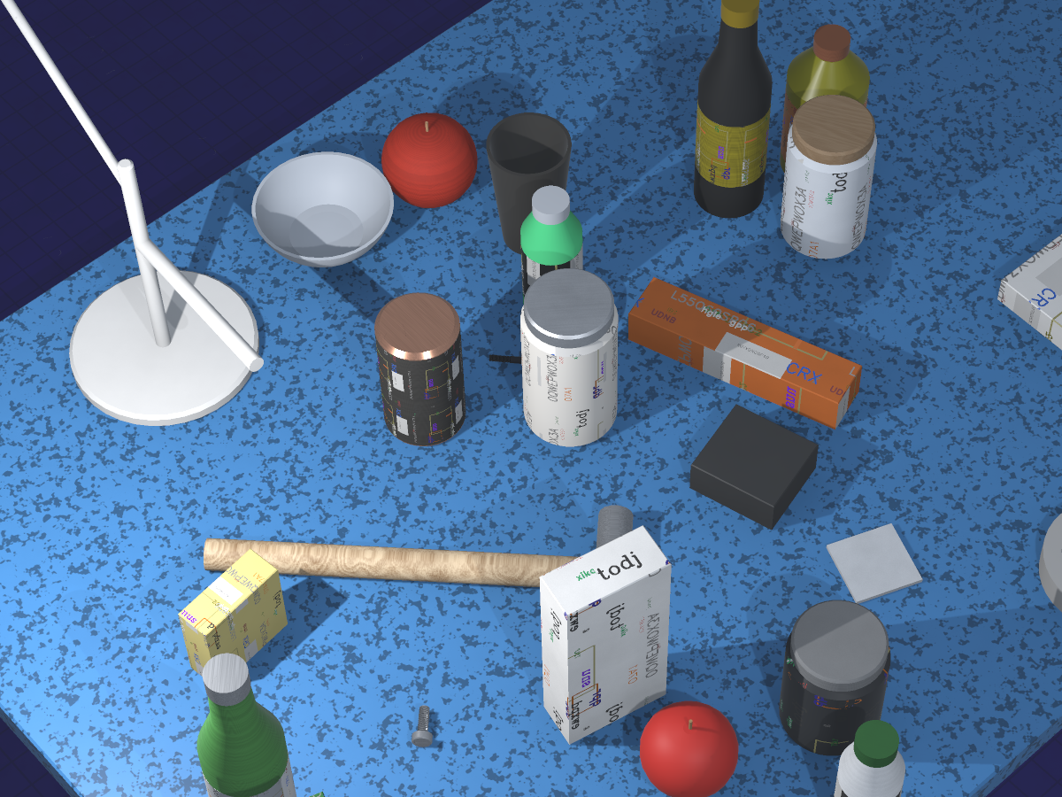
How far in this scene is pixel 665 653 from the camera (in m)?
1.919

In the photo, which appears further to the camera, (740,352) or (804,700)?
(740,352)

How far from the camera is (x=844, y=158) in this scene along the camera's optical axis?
2.109m

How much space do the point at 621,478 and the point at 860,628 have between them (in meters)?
0.284

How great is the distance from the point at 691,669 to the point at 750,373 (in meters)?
0.264

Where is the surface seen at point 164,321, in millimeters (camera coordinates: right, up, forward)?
(-296, 63, 2130)

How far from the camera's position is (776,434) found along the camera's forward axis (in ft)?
6.782

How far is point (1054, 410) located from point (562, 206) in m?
0.428

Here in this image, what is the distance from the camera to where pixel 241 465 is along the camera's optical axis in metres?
2.100

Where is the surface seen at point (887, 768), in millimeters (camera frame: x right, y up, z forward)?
(243, -253, 1803)

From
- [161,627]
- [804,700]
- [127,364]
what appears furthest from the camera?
[127,364]

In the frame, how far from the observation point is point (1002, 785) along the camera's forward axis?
284.0cm

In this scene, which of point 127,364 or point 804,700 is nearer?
point 804,700

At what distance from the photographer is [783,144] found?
224.9cm

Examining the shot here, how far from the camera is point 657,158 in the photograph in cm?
228.2

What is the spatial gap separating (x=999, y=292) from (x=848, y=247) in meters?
0.130

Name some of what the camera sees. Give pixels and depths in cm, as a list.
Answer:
- box [234,613]: 193.4 cm
- bolt [422,731]: 193.8 cm

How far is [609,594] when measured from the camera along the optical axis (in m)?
1.809
